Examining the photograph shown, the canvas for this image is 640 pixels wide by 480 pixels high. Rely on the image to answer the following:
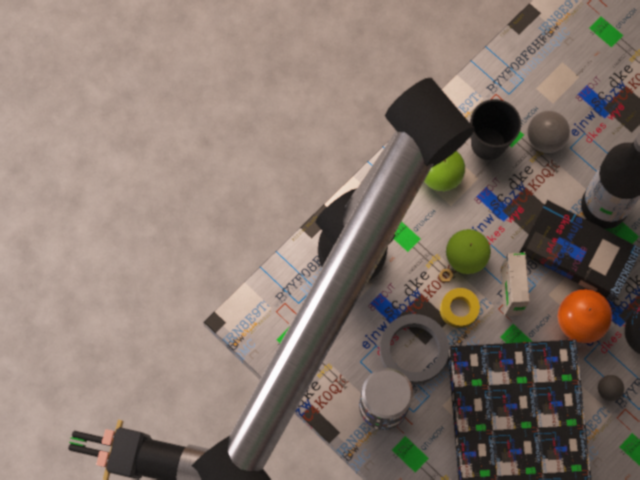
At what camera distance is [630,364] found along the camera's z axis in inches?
91.73

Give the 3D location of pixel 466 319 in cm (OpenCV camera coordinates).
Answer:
(22.4, 12.1, 232.6)

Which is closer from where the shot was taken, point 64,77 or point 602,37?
point 602,37

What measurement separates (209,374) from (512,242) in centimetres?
100.4

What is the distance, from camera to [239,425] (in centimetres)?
208.1

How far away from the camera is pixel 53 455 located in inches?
123.34

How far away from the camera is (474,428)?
224.4 centimetres

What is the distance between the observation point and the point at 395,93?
11.071 feet

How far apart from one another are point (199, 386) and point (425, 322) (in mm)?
971

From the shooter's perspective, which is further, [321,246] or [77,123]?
[77,123]

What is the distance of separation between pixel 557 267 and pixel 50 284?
4.248 feet

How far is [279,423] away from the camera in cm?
206.9

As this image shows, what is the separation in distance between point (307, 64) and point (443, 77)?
0.997ft

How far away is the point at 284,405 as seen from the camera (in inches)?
81.15

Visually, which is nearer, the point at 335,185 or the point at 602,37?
the point at 602,37

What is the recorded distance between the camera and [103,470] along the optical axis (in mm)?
3126

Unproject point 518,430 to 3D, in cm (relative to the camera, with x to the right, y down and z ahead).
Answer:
(29.3, 28.1, 224.5)
